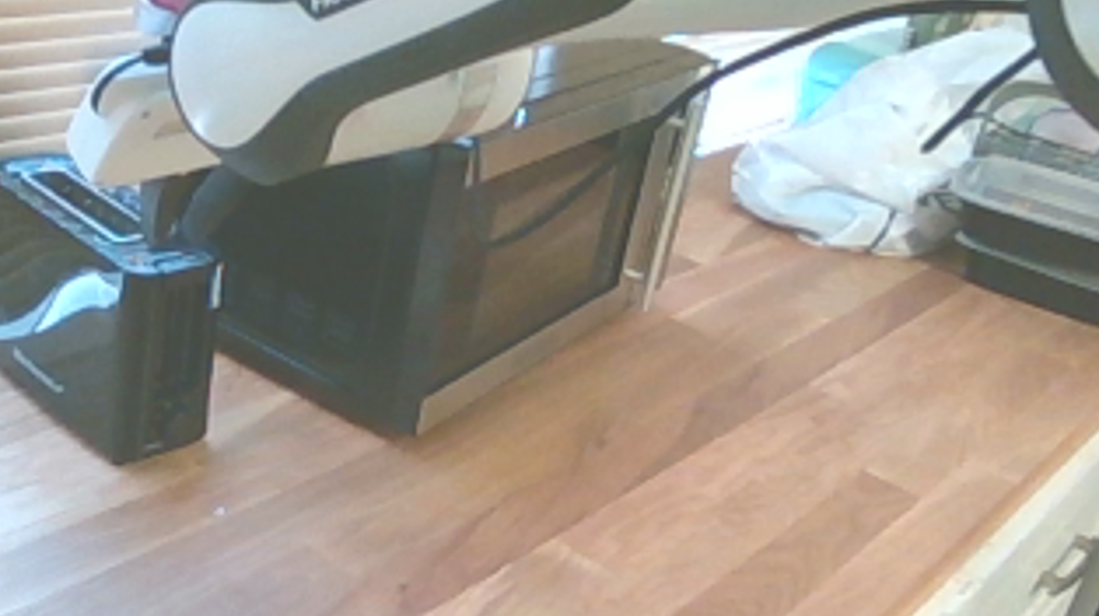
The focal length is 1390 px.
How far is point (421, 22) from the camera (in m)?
0.523
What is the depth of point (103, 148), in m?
0.742
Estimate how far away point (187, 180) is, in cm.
82.7
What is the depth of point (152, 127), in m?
0.743
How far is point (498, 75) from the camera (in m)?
0.650
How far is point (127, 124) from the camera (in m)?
0.729
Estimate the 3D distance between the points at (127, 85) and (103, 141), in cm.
3.6
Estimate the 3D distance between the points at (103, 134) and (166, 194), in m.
0.094
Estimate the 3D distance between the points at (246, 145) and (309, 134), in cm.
3.1
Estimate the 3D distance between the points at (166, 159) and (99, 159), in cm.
4.5
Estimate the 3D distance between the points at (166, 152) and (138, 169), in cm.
1.8
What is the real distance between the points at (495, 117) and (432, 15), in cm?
15.7
